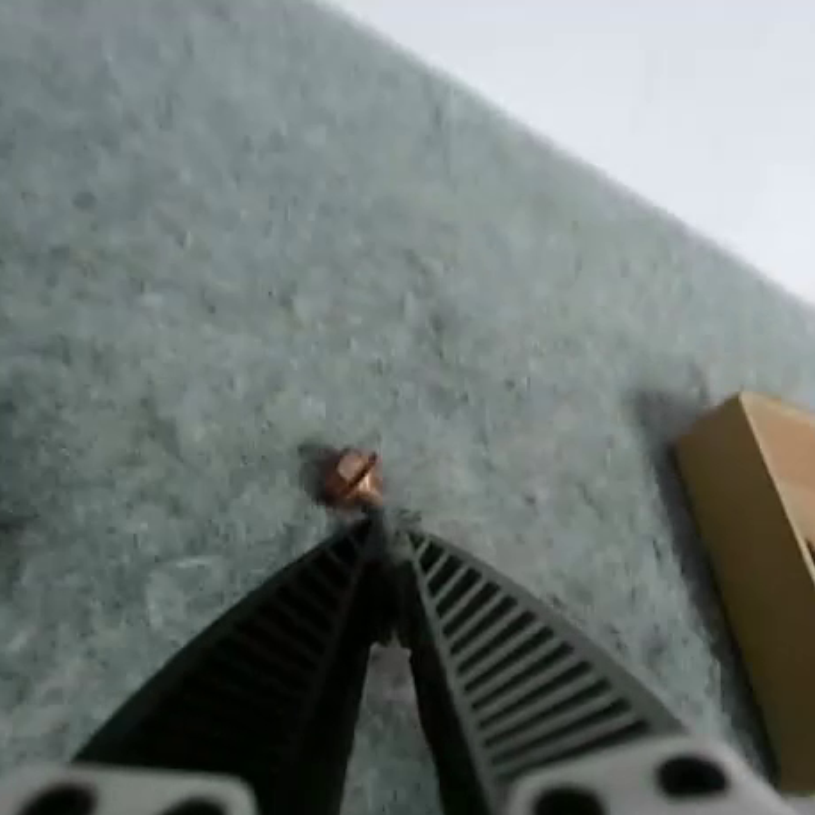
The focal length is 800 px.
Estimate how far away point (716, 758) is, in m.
0.075
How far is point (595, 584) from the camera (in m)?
0.270
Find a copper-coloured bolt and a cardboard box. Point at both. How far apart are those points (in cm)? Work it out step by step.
Copper-coloured bolt: at (355, 483), depth ≈ 22.1 cm
Cardboard box: at (753, 474), depth ≈ 31.2 cm
Difference across the image ≈ 14.5 cm
Depth difference = 31.2 - 22.1 = 9.1 cm
Straight-line distance = √(difference across the image² + depth difference²) = √(14.5² + 9.1²) = 17.1 cm
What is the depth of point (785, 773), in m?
0.273
